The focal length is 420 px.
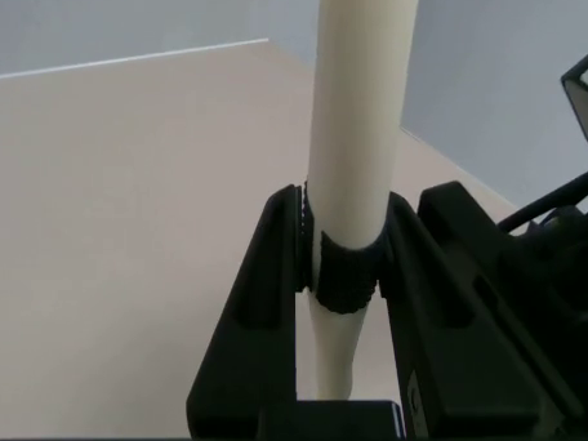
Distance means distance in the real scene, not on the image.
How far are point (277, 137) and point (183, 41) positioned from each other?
0.772ft

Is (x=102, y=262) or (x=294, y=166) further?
(x=294, y=166)

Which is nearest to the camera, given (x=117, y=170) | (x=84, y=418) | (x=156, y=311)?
(x=84, y=418)

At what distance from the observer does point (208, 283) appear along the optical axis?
0.38 meters

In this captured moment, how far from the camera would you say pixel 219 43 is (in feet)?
2.49

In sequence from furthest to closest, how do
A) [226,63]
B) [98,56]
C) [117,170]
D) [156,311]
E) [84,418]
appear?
[226,63] → [98,56] → [117,170] → [156,311] → [84,418]

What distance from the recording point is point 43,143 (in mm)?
429

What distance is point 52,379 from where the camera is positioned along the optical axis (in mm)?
280

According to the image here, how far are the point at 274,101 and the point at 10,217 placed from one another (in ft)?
1.40

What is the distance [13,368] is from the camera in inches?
10.91

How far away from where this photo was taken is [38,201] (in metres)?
0.38

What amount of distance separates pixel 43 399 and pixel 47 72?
0.40 m

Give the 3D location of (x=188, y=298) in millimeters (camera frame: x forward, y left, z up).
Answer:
(362, 89, -67)

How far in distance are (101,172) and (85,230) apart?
8.2cm

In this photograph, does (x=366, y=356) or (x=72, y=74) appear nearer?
(x=366, y=356)

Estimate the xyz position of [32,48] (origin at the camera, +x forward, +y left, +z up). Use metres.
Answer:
(0.493, 0.294, 0.194)

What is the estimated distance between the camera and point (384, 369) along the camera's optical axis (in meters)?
0.38

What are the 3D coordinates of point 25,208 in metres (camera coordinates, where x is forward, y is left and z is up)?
(0.367, 0.228, 0.010)

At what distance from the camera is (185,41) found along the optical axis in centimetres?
68.7

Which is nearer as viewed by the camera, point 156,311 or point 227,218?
point 156,311

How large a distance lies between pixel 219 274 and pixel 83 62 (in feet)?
1.18

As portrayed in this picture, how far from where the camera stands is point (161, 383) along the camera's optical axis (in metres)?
0.30

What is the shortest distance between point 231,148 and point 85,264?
0.25 m
